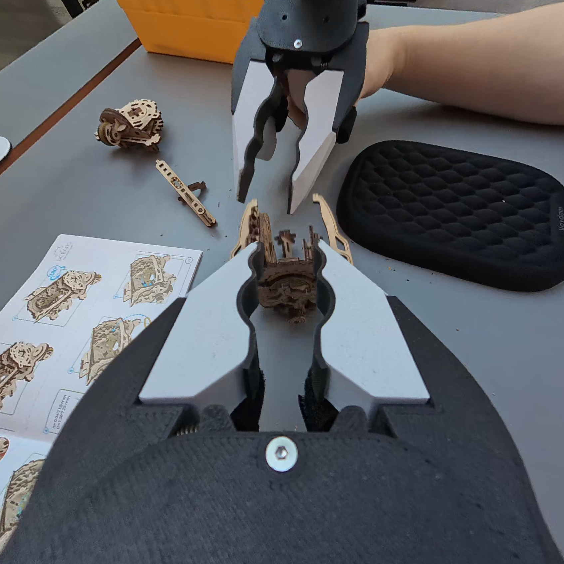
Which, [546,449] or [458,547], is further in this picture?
[546,449]

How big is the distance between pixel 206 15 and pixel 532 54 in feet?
1.14

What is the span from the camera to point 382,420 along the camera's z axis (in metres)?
0.06

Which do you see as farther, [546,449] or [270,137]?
[270,137]

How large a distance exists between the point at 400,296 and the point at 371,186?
3.91 inches

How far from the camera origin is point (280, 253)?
0.22 meters

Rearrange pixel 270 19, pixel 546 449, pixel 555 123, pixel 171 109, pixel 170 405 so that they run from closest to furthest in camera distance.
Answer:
pixel 170 405 → pixel 546 449 → pixel 270 19 → pixel 555 123 → pixel 171 109

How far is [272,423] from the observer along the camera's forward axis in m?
0.18

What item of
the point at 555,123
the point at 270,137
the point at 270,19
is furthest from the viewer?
the point at 555,123

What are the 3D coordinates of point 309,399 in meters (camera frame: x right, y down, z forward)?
(0.018, 0.076, 0.181)

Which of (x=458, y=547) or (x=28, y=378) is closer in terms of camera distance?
(x=458, y=547)

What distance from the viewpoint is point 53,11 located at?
2.33 meters

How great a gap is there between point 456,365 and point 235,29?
1.388ft

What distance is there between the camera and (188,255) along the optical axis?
234 millimetres

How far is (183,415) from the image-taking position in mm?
64

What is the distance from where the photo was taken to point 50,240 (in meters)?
0.25

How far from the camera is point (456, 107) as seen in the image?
286 mm

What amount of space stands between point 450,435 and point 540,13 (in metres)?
0.35

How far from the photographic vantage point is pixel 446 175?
0.23m

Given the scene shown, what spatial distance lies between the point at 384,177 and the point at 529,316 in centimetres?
15.3

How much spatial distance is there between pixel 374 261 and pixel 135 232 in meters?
0.22

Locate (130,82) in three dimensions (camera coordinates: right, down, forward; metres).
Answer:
(-0.207, -0.274, 0.358)

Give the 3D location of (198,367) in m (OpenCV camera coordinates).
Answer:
(-0.022, 0.022, 0.073)
